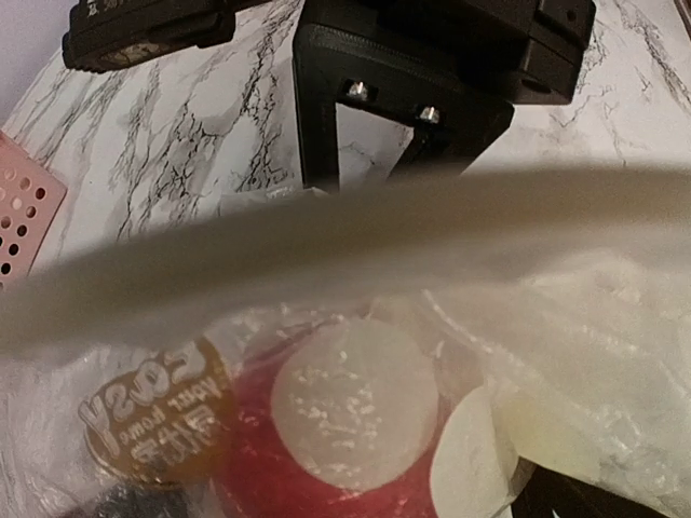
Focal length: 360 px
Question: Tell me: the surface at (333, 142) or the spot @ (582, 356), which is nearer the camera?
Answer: the surface at (333, 142)

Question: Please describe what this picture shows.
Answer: A black gripper is positioned above a marble-patterned surface, with a translucent bag holding a red item with pale round spots in the foreground and part of a pink perforated object at the left edge.

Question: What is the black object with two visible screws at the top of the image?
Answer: A robotic gripper

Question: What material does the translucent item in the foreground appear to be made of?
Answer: Thin plastic

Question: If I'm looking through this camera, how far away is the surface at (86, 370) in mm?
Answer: 166 millimeters

